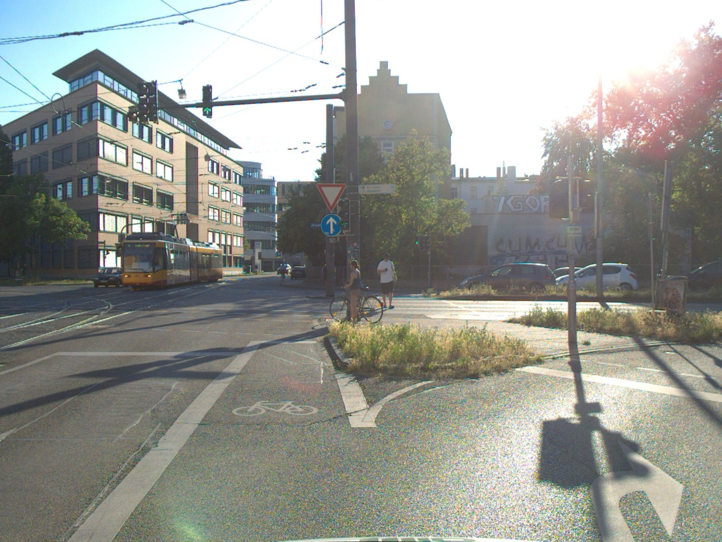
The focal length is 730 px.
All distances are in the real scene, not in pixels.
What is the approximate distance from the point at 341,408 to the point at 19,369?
16.7 ft

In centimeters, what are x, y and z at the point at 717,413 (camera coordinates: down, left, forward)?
(139, -363, 734)

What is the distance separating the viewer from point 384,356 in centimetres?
1082

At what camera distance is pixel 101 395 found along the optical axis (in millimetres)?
8205

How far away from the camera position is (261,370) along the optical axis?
1022 cm

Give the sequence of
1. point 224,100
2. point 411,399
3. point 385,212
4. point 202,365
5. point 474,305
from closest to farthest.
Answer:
1. point 411,399
2. point 202,365
3. point 224,100
4. point 474,305
5. point 385,212

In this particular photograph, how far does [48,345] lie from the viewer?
518 inches

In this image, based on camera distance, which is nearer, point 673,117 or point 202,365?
point 202,365

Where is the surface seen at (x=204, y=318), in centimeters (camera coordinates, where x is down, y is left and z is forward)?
(124, 430, 2013)

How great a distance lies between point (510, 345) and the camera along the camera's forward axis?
12389 millimetres

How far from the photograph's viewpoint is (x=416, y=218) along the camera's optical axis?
4748 cm

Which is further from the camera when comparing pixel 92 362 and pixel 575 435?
pixel 92 362

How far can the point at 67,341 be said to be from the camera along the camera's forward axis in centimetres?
1392

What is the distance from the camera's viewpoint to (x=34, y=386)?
8.71 meters

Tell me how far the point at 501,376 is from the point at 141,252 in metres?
38.7

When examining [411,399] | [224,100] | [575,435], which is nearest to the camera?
[575,435]

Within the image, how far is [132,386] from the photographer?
28.4 feet

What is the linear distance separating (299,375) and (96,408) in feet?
9.76

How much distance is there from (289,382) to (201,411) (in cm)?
193

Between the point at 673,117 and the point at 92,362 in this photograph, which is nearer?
the point at 92,362

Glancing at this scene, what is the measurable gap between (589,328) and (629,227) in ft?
91.7

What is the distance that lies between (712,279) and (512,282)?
25.7 ft

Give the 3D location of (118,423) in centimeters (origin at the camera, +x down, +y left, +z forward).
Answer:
(132, 220, 669)
